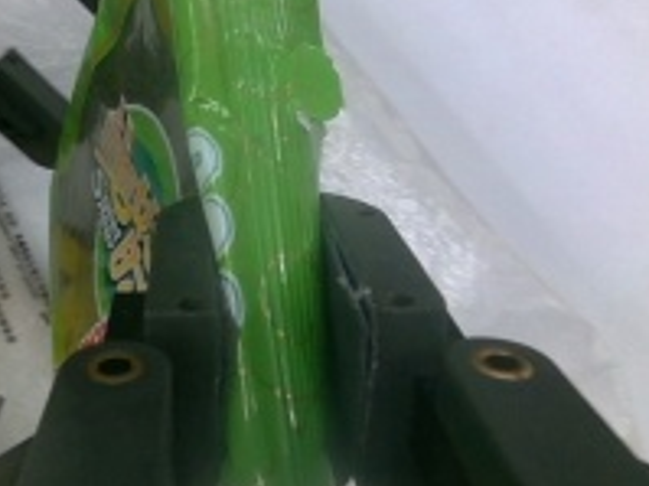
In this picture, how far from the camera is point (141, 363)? 0.07 m
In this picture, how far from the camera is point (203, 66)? 0.09 m
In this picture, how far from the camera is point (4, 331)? 0.27 m
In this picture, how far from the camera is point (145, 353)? 0.07 m
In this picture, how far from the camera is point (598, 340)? 0.31 m
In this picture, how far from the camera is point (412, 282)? 0.08 m
